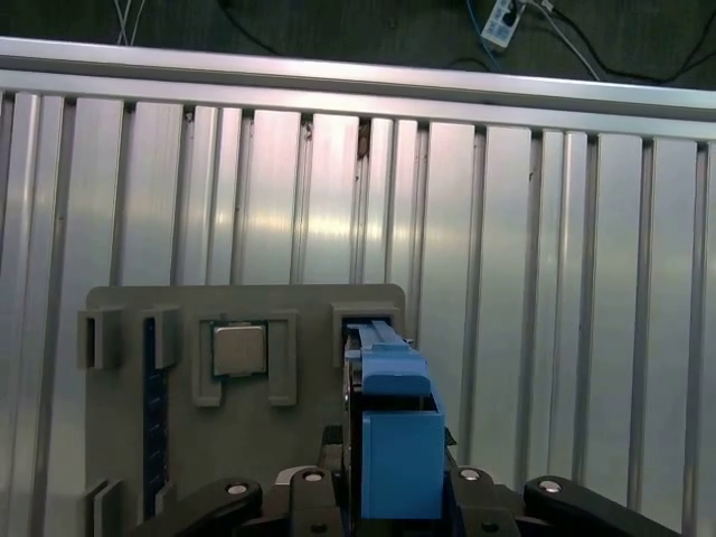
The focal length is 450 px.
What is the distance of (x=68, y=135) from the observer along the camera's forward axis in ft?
0.978

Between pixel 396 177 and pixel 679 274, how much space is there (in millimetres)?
210

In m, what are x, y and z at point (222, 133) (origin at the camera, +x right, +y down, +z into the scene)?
(-0.090, -0.095, 0.300)

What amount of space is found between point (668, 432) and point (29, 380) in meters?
0.434

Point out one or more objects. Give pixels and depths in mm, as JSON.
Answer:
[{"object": "square metal-lidded chip", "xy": [236, 349], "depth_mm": 277}]

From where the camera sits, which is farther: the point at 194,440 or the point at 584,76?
the point at 584,76

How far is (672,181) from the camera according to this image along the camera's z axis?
12.20 inches

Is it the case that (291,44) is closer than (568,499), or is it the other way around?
(568,499)

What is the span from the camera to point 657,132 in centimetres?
30.8

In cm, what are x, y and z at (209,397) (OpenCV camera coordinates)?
(-9.1, 7.8, 27.7)

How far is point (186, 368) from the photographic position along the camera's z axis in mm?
282

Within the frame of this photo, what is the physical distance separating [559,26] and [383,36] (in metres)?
0.479

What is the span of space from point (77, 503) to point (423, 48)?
3.940 ft

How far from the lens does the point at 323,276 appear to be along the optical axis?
11.73 inches

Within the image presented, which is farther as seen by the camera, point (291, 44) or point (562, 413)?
point (291, 44)

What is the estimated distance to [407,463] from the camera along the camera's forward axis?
0.111 metres

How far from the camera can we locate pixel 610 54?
1.186 meters

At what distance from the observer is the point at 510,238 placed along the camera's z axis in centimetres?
30.4
